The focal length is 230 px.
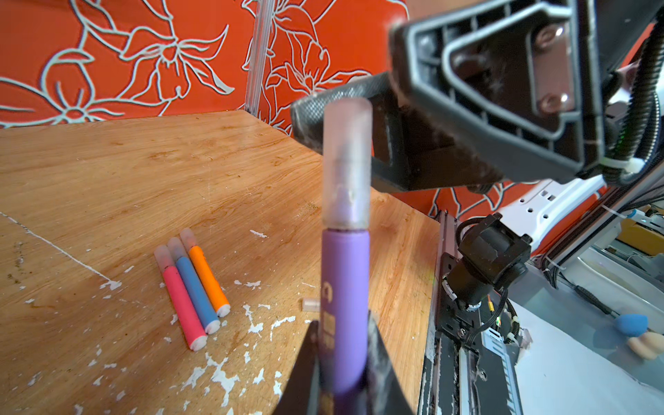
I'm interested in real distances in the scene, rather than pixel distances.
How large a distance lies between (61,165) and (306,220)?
0.378 meters

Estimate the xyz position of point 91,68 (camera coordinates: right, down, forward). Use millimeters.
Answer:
(-476, -237, 450)

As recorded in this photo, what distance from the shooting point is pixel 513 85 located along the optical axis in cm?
8.5

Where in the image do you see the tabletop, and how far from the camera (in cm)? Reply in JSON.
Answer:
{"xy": [108, 180], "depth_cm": 35.7}

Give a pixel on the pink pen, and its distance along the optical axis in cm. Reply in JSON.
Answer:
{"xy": [182, 305], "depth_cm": 24.8}

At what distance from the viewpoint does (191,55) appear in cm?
59.3

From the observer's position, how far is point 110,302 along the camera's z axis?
0.238 m

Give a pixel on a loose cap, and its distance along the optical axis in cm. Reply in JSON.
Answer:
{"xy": [310, 305], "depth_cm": 30.0}

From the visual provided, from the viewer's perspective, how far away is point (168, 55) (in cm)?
55.1

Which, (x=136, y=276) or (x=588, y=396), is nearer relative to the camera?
(x=136, y=276)

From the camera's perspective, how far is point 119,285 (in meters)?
0.253

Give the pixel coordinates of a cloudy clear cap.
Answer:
(346, 161)

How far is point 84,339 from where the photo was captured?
211 mm

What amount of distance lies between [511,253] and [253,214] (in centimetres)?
40.5

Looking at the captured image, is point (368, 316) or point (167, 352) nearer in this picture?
point (368, 316)

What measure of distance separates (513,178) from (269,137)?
2.194 ft

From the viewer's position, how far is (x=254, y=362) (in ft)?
0.789

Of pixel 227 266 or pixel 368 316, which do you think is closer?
pixel 368 316

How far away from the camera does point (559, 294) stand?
55.2cm

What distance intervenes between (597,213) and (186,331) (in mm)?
821

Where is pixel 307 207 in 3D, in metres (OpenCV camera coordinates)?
(-0.061, 0.015, 0.480)
